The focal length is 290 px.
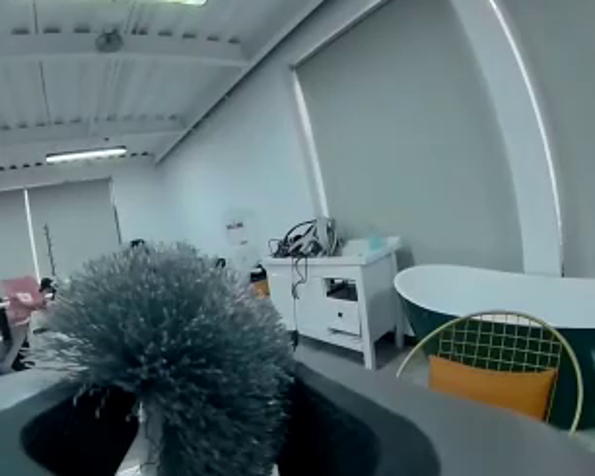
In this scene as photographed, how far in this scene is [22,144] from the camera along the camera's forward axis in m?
2.329

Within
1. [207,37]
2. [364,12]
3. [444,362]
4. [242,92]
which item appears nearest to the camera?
[444,362]

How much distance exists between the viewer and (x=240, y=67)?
8.499 ft

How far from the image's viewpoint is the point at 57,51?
1.393 m

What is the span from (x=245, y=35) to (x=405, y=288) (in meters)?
2.448

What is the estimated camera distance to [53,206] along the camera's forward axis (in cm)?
309.7

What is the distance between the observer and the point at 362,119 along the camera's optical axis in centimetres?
222.4

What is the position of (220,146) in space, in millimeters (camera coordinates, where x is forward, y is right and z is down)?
(3424, -910, -1130)

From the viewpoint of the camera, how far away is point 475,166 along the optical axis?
5.817ft

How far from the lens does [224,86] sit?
287.5 cm

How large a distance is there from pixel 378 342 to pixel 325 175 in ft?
4.580

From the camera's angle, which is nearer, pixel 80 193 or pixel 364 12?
pixel 364 12

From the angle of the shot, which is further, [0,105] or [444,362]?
[0,105]

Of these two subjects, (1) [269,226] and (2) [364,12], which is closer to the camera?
(2) [364,12]

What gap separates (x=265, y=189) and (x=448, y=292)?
1986 millimetres

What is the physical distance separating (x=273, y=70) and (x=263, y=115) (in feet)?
1.511

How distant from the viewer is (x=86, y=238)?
3387 mm

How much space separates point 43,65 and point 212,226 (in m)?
2.771

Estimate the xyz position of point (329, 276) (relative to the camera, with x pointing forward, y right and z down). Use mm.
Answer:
(2061, 220, 263)

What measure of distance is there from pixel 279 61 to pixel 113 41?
62.67 inches

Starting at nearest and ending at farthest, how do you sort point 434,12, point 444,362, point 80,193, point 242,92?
point 444,362 → point 434,12 → point 242,92 → point 80,193

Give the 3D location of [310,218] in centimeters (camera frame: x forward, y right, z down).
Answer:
(269.4, 11.6, -17.2)

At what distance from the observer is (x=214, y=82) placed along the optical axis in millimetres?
2964
